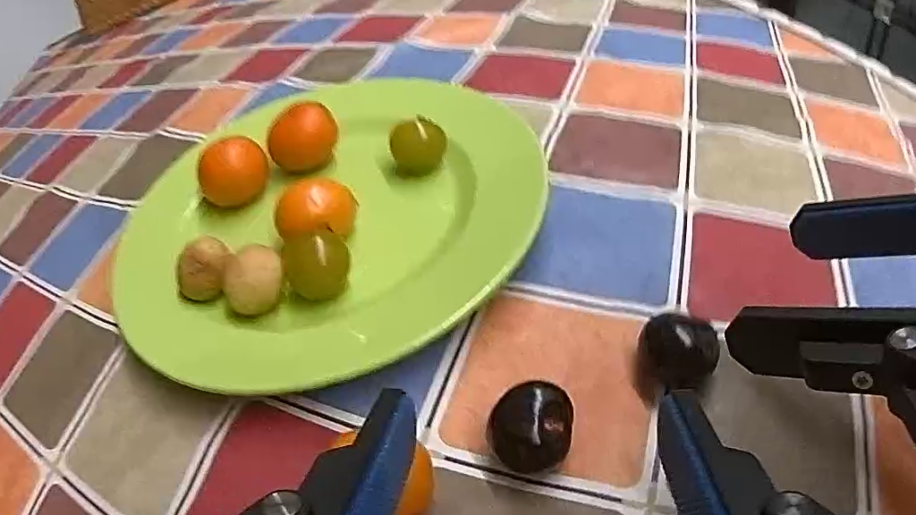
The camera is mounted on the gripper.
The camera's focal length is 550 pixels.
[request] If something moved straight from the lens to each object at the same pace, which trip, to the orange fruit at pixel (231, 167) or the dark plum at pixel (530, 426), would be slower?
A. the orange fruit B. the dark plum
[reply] A
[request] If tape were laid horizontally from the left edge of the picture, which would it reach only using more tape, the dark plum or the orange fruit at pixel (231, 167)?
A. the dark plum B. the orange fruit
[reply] A
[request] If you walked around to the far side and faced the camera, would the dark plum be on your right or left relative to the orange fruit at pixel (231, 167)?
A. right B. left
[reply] B
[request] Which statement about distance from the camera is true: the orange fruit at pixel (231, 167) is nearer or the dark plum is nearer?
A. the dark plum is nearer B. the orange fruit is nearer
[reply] A
